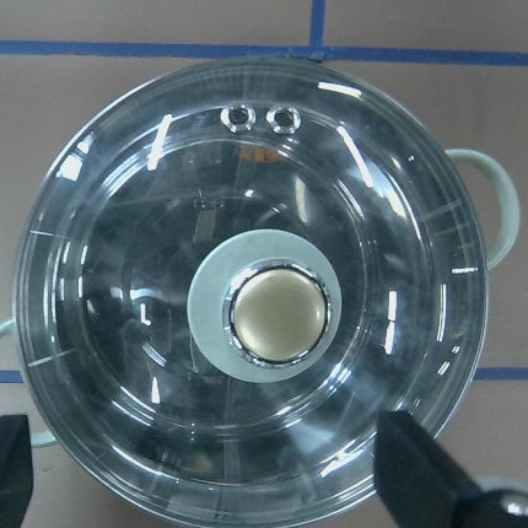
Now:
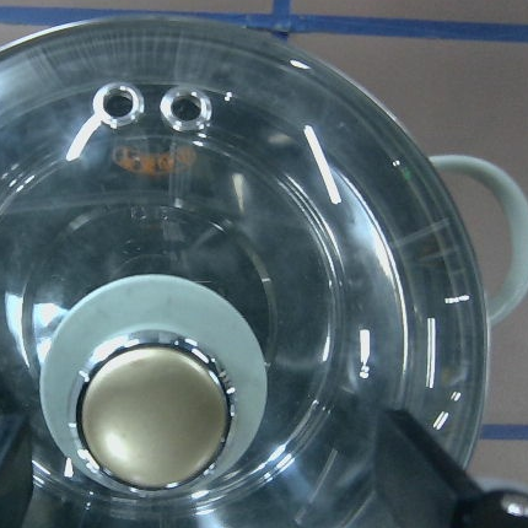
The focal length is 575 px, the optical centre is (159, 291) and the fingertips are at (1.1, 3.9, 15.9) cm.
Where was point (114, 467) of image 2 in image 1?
[256, 350]
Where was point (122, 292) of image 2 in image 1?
[244, 241]
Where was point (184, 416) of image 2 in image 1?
[301, 311]
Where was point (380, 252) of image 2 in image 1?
[408, 224]
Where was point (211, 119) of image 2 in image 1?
[300, 126]
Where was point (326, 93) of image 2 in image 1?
[373, 109]
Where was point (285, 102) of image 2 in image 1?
[344, 115]
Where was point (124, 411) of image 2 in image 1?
[262, 312]
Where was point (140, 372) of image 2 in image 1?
[271, 285]
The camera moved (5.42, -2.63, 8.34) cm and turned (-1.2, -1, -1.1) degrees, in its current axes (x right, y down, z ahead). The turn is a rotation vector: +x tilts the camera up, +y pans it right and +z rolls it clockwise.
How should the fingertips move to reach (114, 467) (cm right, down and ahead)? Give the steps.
Same point in image 1: (256, 350)
Lens distortion: small
With the camera's turn undone = (256, 350) rotated by (1.2, 1, 1.1) degrees = (265, 340)
Shift in x = 265 − 114 = 151 px
Pixels from centre = 265 − 159 = 106 px
Depth = (focal length × move right − pixels from centre × move ahead) / shift = (575 × 5.42 − 106 × 8.34) / 151 = (3116.5 − 884.04) / 151 = 2232.46 / 151 = 14.8 cm
Right of the camera = (x − centre x) × depth / focal length = (114 − 159) × 14.8 / 575 = -1.2 cm
Down from the camera = (y − centre y) × depth / focal length = (467 − 291) × 14.8 / 575 = 4.5 cm
Offset = (right, down, depth) − fingertips = (-1.2, 4.5, 14.8) − (1.1, 3.9, 15.9) = (-2.3, 0.6, -1.1) cm
Would closing now pinch that exact spot? maybe
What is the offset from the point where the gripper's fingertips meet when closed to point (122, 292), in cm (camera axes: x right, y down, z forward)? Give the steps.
Same point in image 1: (244, 241)
Lens distortion: small
With the camera's turn undone = (244, 241) rotated by (1.2, 1, 1.1) degrees = (256, 230)
Shift in x = 256 − 122 = 134 px
Pixels from centre = 256 − 159 = 97 px
Depth = (focal length × move right − pixels from centre × move ahead) / shift = (575 × 5.42 − 97 × 8.34) / 134 = (3116.5 − 808.98) / 134 = 2307.52 / 134 = 17.2 cm
Right of the camera = (x − centre x) × depth / focal length = (122 − 159) × 17.2 / 575 = -1.1 cm
Down from the camera = (y − centre y) × depth / focal length = (292 − 291) × 17.2 / 575 = 0.0 cm
Offset = (right, down, depth) − fingertips = (-1.1, 0.0, 17.2) − (1.1, 3.9, 15.9) = (-2.2, -3.9, 1.3) cm
Would closing now pinch that exact spot? no
